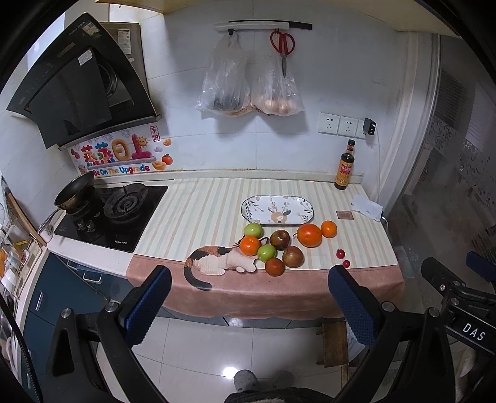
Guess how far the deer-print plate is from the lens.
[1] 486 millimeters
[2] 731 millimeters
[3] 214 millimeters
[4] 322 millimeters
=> [2]
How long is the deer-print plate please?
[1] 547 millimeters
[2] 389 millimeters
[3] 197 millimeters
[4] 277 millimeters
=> [4]
